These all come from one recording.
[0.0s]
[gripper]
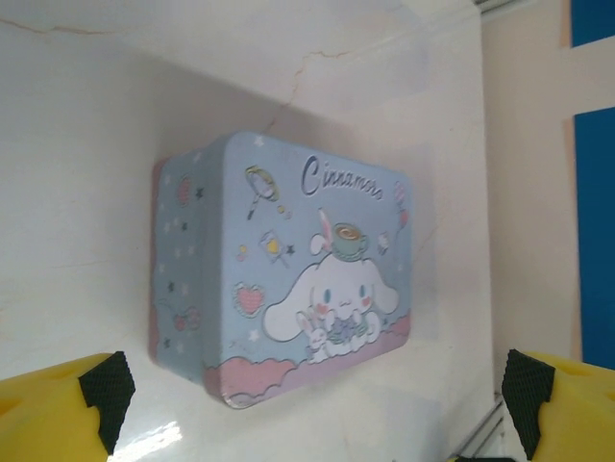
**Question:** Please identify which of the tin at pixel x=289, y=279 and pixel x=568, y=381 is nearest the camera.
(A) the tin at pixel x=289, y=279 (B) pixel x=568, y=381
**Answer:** (B) pixel x=568, y=381

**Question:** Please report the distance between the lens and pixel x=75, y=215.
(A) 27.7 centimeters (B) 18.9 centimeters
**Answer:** (B) 18.9 centimeters

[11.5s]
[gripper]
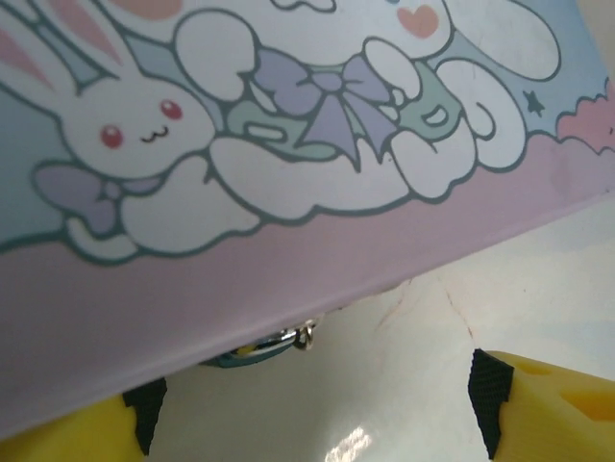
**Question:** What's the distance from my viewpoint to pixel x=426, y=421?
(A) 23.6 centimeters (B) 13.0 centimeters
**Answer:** (B) 13.0 centimeters

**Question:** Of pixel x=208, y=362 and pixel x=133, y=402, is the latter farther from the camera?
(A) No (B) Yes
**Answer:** (A) No

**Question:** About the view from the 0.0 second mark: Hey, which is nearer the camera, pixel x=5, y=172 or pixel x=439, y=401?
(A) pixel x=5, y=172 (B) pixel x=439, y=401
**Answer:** (A) pixel x=5, y=172

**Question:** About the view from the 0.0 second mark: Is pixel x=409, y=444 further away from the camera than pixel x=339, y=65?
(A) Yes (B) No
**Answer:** (A) Yes

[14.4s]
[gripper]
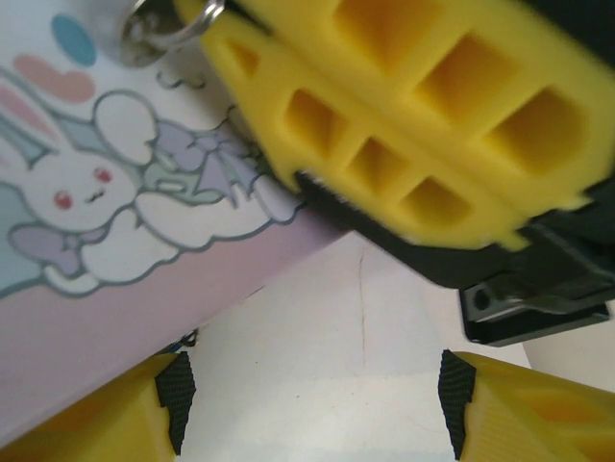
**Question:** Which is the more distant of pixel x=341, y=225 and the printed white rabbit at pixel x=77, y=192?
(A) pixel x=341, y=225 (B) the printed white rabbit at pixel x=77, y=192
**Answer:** (A) pixel x=341, y=225

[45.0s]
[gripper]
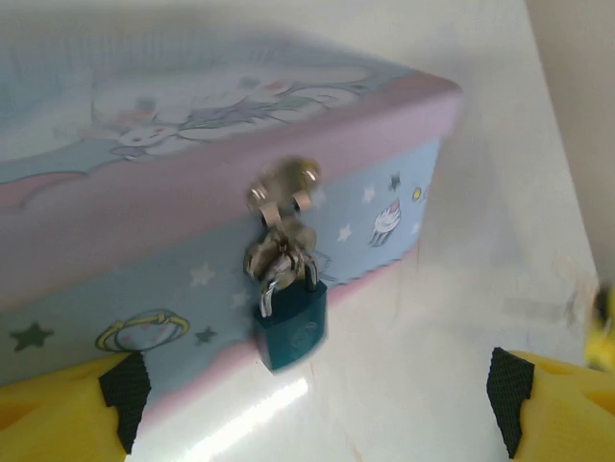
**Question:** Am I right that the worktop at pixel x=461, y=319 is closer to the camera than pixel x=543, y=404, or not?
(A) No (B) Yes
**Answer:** (A) No

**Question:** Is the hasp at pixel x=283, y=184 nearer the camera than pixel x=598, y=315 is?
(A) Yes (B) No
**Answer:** (A) Yes

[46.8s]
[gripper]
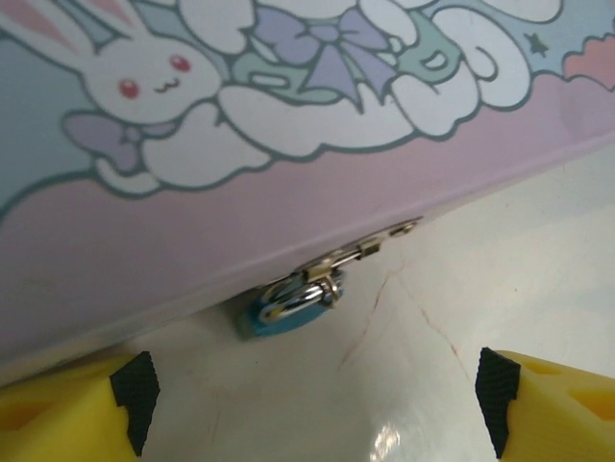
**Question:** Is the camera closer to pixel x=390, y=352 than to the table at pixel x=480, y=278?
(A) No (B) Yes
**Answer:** (B) Yes

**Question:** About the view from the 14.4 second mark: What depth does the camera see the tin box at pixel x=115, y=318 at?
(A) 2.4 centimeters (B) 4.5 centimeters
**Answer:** (B) 4.5 centimeters

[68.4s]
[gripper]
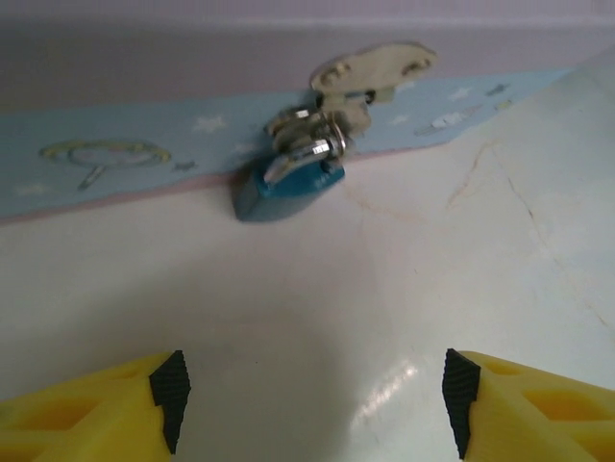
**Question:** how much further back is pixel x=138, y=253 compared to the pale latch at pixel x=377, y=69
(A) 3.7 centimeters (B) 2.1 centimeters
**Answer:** (A) 3.7 centimeters

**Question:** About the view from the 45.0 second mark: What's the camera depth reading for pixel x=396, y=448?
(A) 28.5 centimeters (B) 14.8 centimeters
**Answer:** (A) 28.5 centimeters

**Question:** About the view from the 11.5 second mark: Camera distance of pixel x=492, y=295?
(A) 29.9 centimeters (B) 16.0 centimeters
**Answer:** (B) 16.0 centimeters

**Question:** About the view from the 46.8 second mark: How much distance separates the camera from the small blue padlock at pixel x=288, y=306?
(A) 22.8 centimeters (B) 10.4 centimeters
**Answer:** (B) 10.4 centimeters

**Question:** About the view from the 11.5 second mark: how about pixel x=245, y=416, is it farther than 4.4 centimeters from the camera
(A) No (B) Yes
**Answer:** (B) Yes

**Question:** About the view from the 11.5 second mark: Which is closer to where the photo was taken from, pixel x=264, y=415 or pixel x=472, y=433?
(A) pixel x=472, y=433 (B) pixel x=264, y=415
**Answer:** (B) pixel x=264, y=415

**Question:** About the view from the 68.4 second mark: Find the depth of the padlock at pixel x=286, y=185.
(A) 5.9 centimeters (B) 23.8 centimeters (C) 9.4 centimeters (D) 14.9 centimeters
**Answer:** (C) 9.4 centimeters

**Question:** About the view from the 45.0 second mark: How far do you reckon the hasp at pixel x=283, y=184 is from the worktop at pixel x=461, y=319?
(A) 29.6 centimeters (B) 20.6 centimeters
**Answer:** (A) 29.6 centimeters

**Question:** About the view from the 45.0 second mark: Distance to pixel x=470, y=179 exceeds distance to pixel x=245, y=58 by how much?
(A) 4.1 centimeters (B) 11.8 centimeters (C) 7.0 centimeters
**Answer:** (B) 11.8 centimeters

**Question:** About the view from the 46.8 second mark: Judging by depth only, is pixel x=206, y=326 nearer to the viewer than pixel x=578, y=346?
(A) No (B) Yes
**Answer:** (B) Yes

